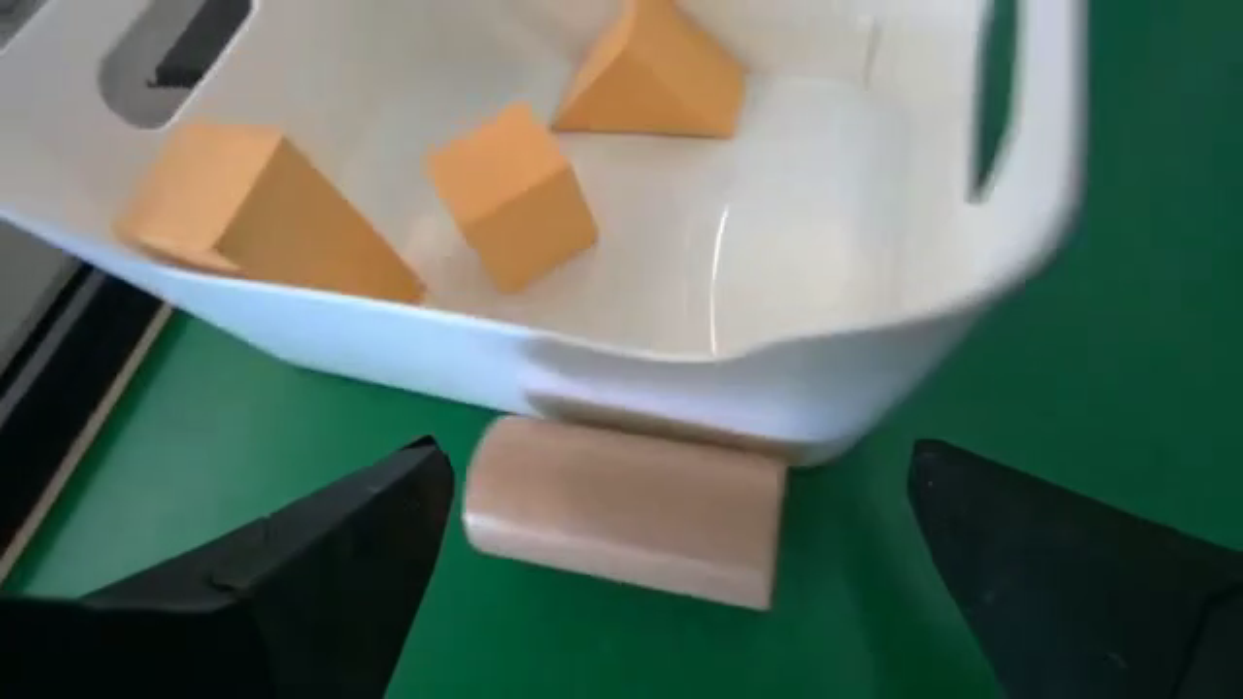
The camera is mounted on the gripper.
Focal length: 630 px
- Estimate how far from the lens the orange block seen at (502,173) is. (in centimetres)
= 14.7
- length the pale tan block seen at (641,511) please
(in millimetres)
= 57
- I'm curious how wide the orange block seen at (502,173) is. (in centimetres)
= 3.0
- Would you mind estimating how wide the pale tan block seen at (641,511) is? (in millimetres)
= 26
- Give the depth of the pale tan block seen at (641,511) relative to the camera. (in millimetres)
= 111
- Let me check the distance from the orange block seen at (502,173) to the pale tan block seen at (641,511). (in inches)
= 3.4
